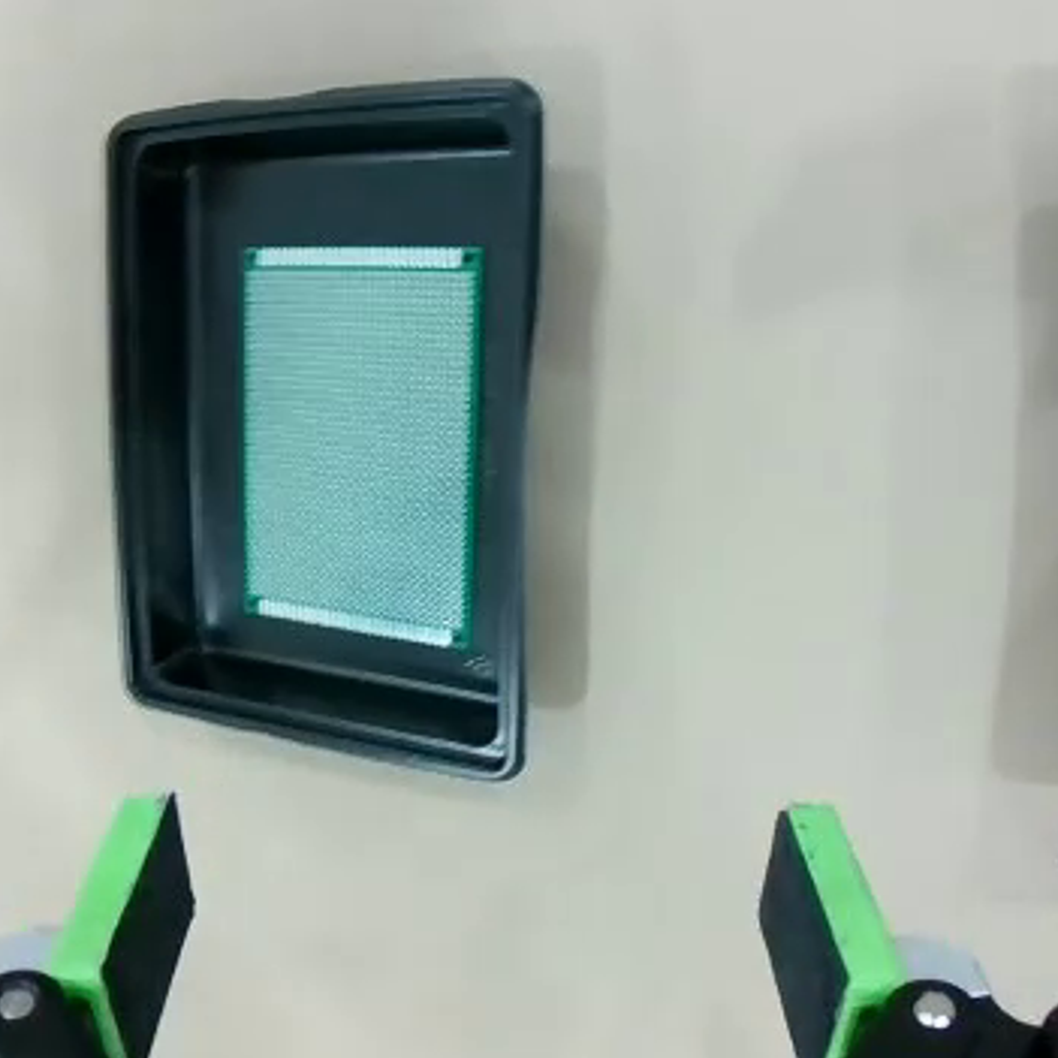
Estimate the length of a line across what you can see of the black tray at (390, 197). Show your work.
True size: about 18.8 cm
Edge pixels: (325, 94), (325, 743)
Size in the image = 743 - 94 = 649 px
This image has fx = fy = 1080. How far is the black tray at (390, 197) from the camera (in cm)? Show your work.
Depth = focal length * true size / size in the image = 1080 * 18.8 / 649 = 31.3 cm
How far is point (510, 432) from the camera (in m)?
0.279
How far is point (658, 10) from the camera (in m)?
0.268
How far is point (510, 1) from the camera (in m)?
0.283
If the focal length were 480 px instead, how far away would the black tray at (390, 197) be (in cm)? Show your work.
Depth = focal length * true size / size in the image = 480 * 18.8 / 649 = 13.9 cm
